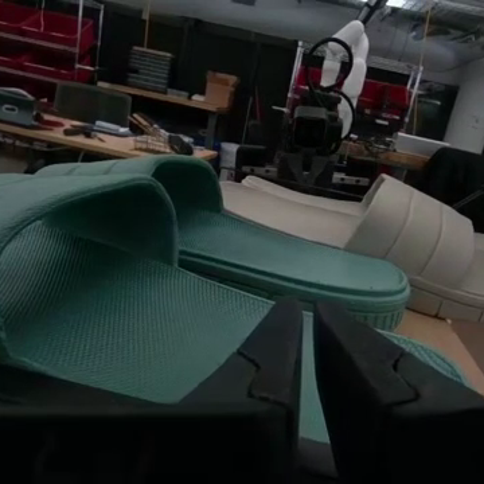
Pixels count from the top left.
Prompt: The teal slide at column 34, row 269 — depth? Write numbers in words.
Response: seven inches

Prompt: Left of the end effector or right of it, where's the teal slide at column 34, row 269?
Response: left

